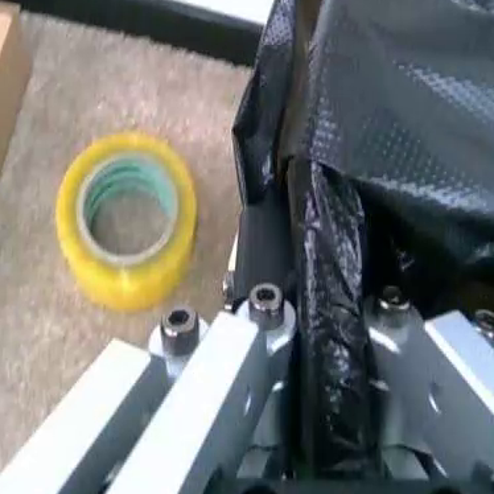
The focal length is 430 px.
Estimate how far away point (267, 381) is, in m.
0.090
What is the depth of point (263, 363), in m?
0.088
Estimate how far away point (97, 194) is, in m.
0.401
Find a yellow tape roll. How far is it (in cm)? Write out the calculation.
Location: (122, 163)
Edges: (56, 221), (196, 221)
Apparent size = 196 − 56 = 140 px
Real size ≈ 12.0 cm
Depth = focal length × real size / apparent size = 430 × 12.0 / 140 = 36.9 cm
